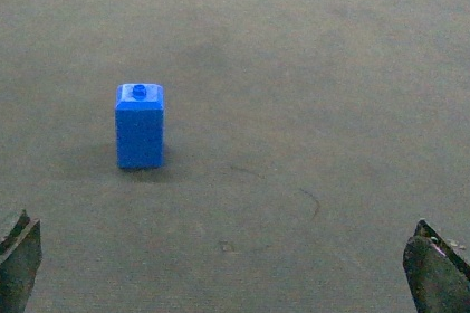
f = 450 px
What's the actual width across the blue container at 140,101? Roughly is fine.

The span of the blue container at 140,101 from edge to edge is 0.04 metres.

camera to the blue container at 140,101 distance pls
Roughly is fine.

The depth of the blue container at 140,101 is 0.42 metres.

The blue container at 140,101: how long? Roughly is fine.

Judging from the image, the blue container at 140,101 is about 0.08 metres long.

